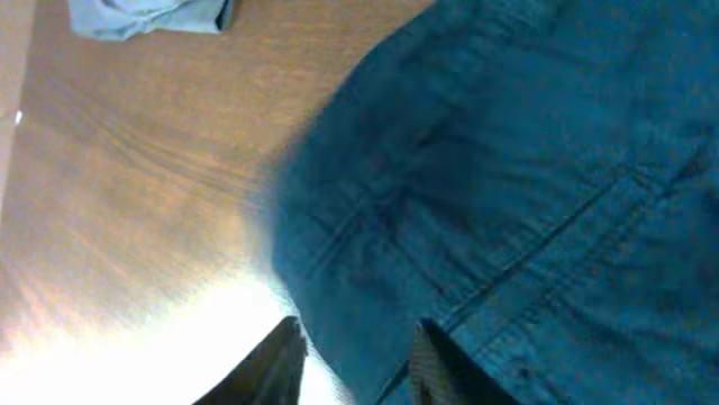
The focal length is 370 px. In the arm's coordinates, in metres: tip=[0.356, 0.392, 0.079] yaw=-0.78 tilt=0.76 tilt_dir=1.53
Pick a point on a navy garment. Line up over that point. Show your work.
Navy garment: at (498, 195)
Going straight down, the gripper lands at: (457, 293)
Error right in the image ≈ 0.019 m
Error up in the image ≈ 0.044 m
Image right, in the arm's axes = (cos(yaw), sin(yaw)) = (cos(-0.78), sin(-0.78)) = (0.711, -0.703)
Image up, in the arm's axes = (-sin(yaw), cos(yaw)) = (0.703, 0.711)
Move = error right × image right + error up × image up = 0.019 × (0.711, -0.703) + 0.044 × (0.703, 0.711) = (0.044, 0.018) m
Goal = tip + move = (0.356, 0.392) + (0.044, 0.018) = (0.400, 0.410) m
Length of the move = √(0.044² + 0.018²) = 0.048 m
Lined up before the move (within 0.02 m)? 0.048 ≥ 0.02, so no
